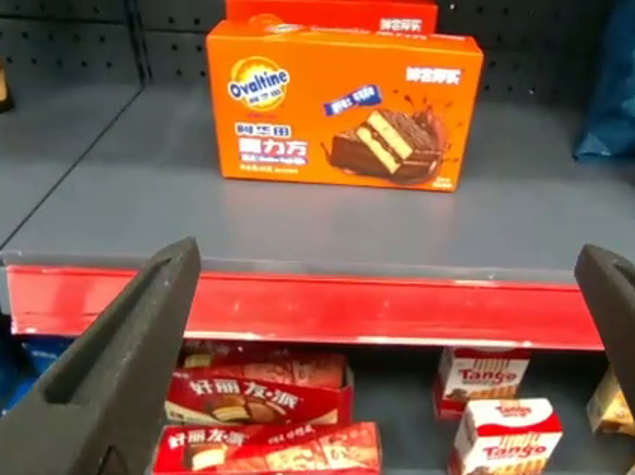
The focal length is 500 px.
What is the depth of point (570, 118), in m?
0.498
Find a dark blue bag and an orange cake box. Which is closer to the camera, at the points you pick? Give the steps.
Dark blue bag: at (632, 113), depth ≈ 41.4 cm
Orange cake box: at (344, 103), depth ≈ 33.6 cm
Compare the depths: 33.6 < 41.4
Answer: orange cake box
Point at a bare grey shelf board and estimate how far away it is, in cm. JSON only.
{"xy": [537, 204], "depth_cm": 36.3}
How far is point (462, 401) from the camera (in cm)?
63.6
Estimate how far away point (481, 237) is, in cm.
32.7
